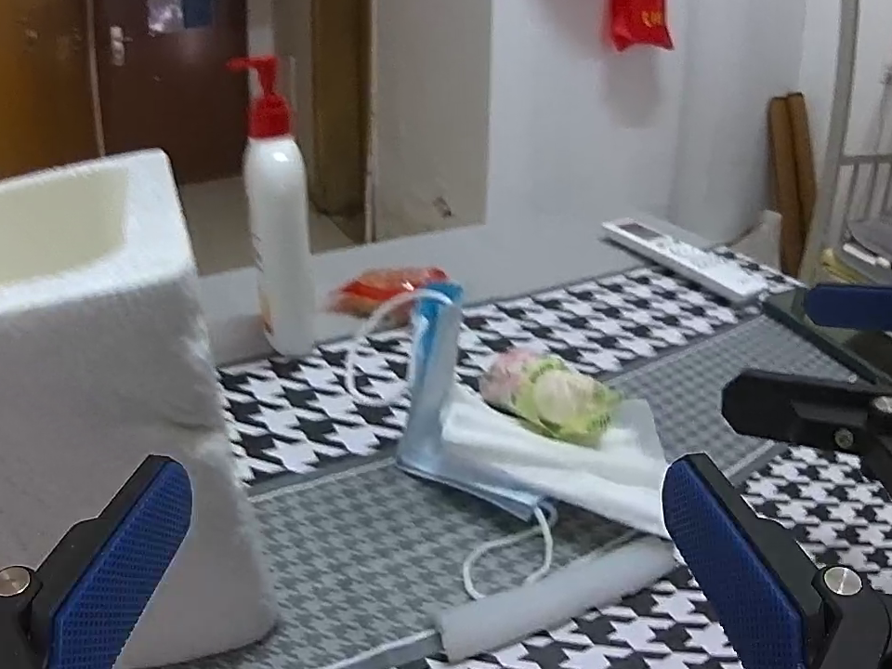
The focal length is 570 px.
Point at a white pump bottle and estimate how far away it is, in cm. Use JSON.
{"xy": [277, 241], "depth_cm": 34.5}
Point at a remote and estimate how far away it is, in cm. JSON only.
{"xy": [686, 255], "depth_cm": 50.4}
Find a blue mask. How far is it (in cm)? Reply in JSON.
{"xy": [435, 379], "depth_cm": 27.6}
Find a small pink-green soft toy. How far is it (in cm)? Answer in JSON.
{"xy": [547, 384], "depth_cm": 29.3}
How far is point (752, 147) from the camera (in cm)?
195.3
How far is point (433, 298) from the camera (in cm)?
26.3
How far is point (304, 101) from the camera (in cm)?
291.6
